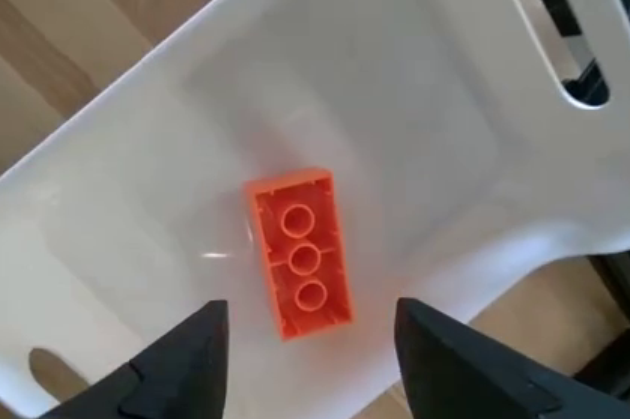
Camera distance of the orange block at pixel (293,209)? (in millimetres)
189 millimetres

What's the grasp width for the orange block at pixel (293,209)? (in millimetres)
33 millimetres

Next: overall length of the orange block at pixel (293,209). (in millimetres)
66 millimetres

